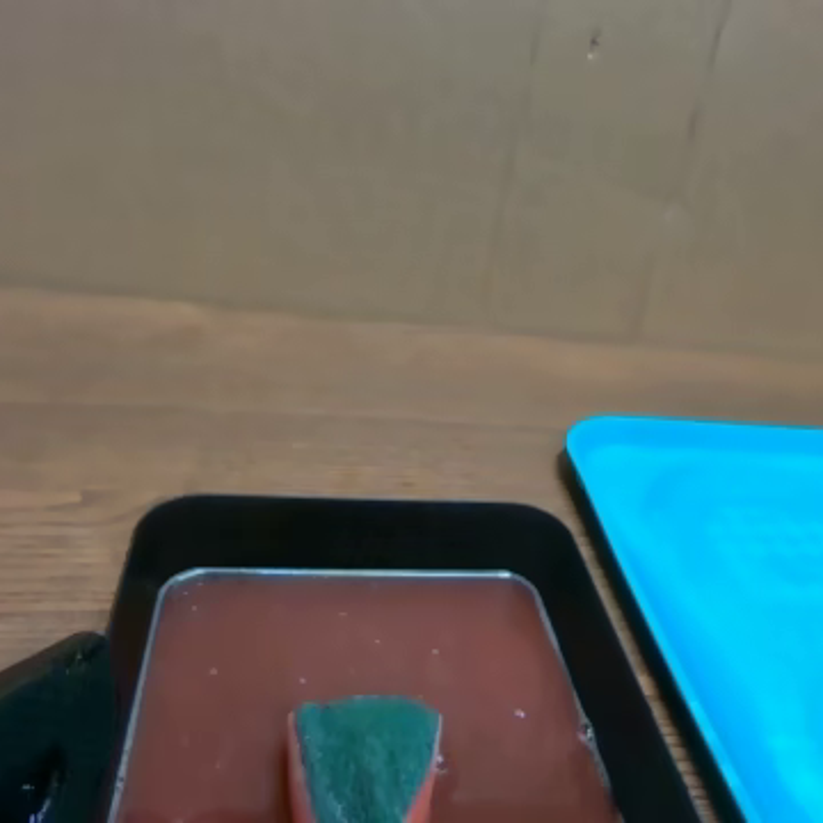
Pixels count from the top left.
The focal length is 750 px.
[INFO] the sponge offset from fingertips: Left: 38 mm / down: 133 mm / forward: 102 mm
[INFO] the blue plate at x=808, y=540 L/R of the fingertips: Right
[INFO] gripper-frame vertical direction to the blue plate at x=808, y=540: Down
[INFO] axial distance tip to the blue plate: 294 mm
